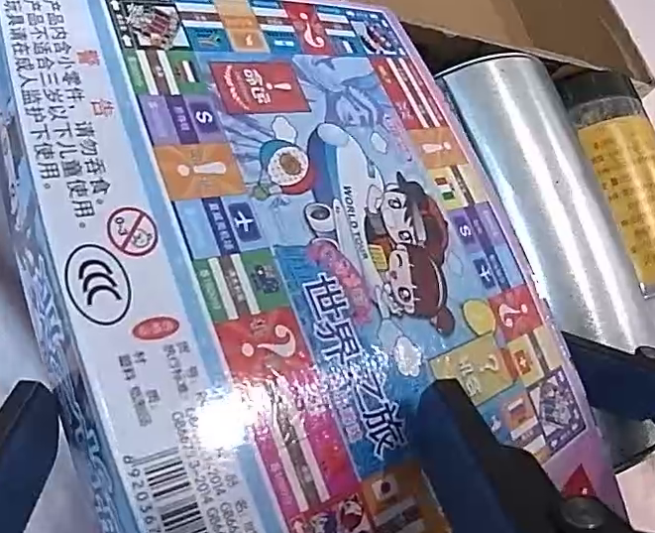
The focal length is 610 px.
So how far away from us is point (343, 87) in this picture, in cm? around 14.9 cm
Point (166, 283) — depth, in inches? around 4.3 in
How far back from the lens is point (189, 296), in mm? around 110 mm
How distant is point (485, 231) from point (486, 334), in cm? around 2.9 cm
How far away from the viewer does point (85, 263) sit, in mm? around 102 mm
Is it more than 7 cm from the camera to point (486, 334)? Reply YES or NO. YES
